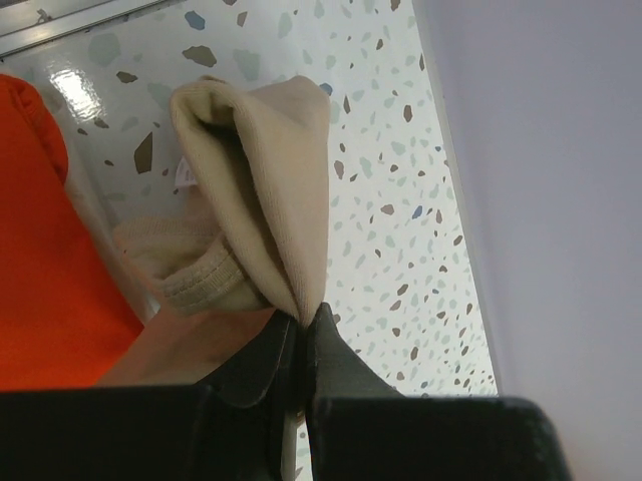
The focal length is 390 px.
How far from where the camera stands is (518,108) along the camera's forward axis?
16.40 inches

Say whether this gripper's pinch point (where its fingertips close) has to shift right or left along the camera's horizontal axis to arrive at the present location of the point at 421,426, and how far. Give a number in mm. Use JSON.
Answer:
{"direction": "right", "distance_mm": 16}

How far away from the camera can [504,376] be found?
742mm

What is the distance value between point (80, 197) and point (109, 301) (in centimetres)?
7.0

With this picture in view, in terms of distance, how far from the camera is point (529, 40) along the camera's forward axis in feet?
1.210

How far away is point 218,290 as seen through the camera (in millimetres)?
126

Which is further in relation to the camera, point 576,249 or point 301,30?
point 576,249

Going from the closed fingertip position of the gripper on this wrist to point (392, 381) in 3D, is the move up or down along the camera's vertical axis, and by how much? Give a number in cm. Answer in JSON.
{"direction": "down", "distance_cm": 17.0}

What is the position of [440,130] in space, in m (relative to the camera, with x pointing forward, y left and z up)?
(0.491, -0.143, 0.142)

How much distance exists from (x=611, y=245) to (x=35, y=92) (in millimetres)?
526

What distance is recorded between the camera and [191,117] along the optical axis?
112mm

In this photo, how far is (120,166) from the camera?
297 millimetres

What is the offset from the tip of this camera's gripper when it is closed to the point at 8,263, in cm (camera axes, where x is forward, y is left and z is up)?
(6.6, 16.8, 1.4)

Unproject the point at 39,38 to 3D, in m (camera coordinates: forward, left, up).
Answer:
(0.253, 0.188, 0.134)

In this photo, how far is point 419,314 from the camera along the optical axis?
1.807ft

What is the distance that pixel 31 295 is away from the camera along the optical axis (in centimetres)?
22.3

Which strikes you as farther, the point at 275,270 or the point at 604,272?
the point at 604,272

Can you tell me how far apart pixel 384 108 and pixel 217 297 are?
36.0cm

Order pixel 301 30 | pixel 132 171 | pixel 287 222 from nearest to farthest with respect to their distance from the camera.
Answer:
pixel 287 222 → pixel 132 171 → pixel 301 30

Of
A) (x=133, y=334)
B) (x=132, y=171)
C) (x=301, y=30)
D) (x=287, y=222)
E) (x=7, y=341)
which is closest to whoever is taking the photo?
(x=287, y=222)

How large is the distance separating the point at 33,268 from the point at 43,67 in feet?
0.452

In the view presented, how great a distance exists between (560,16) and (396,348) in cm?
41.2

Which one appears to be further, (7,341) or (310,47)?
(310,47)

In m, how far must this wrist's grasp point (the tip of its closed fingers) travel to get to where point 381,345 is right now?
0.394

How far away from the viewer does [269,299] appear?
125 millimetres

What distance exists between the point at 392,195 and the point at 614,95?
0.750 feet

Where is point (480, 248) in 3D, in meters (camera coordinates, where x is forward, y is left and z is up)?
(0.585, -0.230, -0.006)
